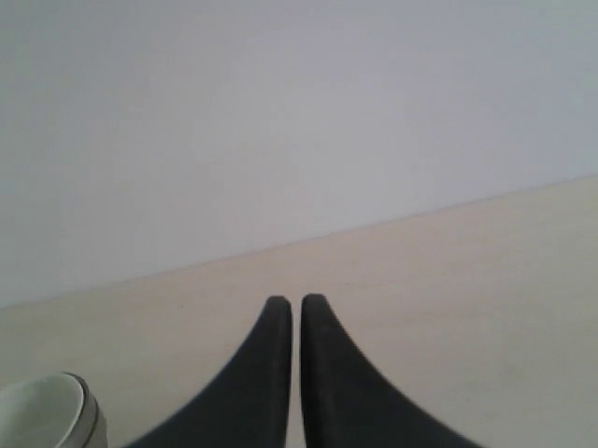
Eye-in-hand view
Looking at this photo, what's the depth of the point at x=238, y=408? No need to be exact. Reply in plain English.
It's 0.07 m away.
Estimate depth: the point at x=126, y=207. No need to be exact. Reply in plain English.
It's about 0.68 m away.
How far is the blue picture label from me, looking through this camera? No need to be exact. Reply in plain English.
This photo doesn't show any blue picture label.
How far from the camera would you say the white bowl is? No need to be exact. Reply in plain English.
I'd say 0.39 m.
